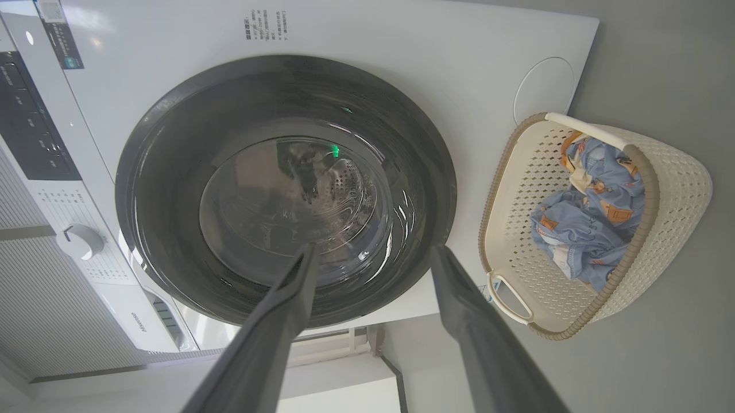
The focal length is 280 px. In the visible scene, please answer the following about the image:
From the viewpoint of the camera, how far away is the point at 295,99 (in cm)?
32.3

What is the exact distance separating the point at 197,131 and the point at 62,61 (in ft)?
0.537

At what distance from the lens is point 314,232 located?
1.736 ft

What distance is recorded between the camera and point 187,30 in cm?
30.4

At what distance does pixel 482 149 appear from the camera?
1.514 ft

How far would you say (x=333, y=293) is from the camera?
0.552 metres

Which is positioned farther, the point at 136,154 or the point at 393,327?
the point at 393,327

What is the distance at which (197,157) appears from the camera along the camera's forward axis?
350 mm

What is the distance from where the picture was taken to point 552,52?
40.3 cm

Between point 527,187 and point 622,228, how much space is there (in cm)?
15.7

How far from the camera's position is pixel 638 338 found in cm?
40.1

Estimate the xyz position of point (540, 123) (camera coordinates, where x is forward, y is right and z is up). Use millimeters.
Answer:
(392, 246, 151)

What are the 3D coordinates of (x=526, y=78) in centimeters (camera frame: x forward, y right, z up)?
(41.5, 24.0, 22.8)

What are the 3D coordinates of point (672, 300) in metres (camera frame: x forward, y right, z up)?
(0.354, 0.408, -0.095)

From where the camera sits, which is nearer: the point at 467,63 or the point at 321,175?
the point at 467,63

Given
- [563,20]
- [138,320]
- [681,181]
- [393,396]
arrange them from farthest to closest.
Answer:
[393,396] > [138,320] > [563,20] > [681,181]

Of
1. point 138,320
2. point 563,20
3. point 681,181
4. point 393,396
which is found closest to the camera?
point 681,181

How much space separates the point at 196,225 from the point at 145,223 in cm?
6.2

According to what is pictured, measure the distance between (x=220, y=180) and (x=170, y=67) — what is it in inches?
5.77

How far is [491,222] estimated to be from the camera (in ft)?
1.712

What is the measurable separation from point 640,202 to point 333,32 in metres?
0.427

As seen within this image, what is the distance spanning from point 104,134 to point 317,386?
162.3cm

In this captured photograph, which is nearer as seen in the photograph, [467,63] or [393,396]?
[467,63]
